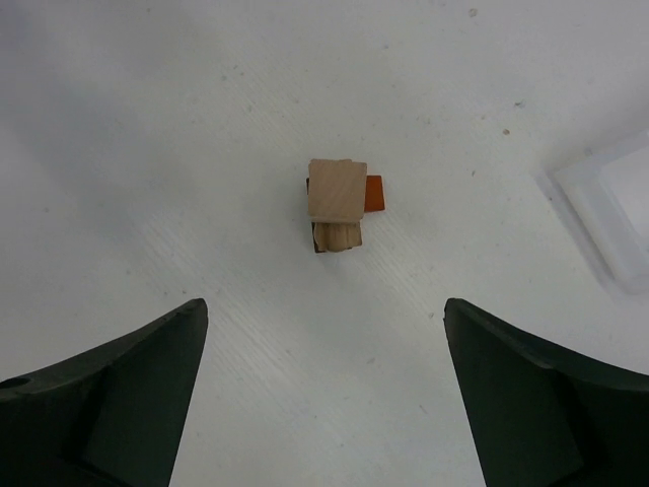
What is the forward (approach-axis) distance from the jaw tips to the orange block @ x=375, y=203?
Answer: Approx. 15.9 centimeters.
What is the projected distance from the fingertips to the top tan block @ x=337, y=182 along the approach direction?
Answer: 7.9 centimeters more.
Relative to the gripper, how far over to the left or right is the top tan block @ x=337, y=182?
Answer: About 0.4 centimeters to the right, I think.
Left or right: where is the orange block @ x=375, y=203 relative to the jaws?
Answer: Right for the orange block @ x=375, y=203.
